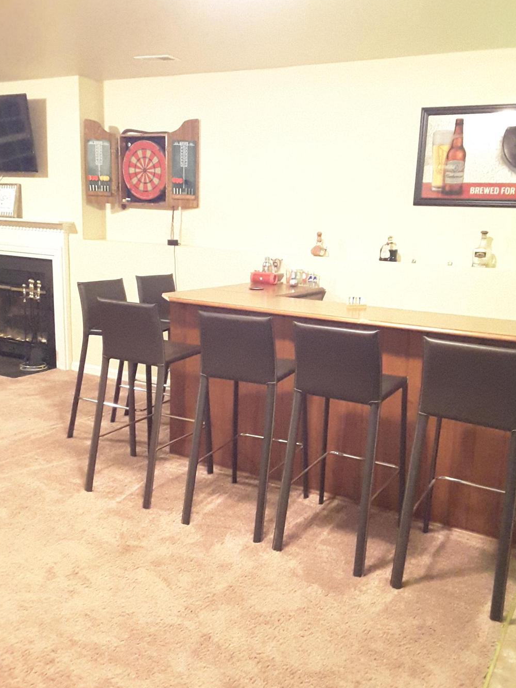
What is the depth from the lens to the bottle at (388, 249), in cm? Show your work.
Opposite edges: (389, 236), (389, 262)
Physical size across the line of sight ≈ 17.0 cm
Apparent size = 262 - 236 = 26 px
Focal length ≈ 710 px
Depth = focal length × physical size / apparent size = 710 × 17.0 / 26 = 464.2 cm
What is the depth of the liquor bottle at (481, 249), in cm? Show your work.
Opposite edges: (485, 230), (480, 267)
Physical size across the line of sight ≈ 22.9 cm
Apparent size = √((485 - 480)² + (267 - 230)²) = 37 px
Depth = focal length × physical size / apparent size = 710 × 22.9 / 37 = 439.4 cm
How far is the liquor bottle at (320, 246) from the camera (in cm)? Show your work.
Opposite edges: (317, 231), (324, 257)
Physical size across the line of sight ≈ 17.9 cm
Apparent size = √((324 - 317)² + (257 - 231)²) = 27 px
Depth = focal length × physical size / apparent size = 710 × 17.9 / 27 = 470.7 cm
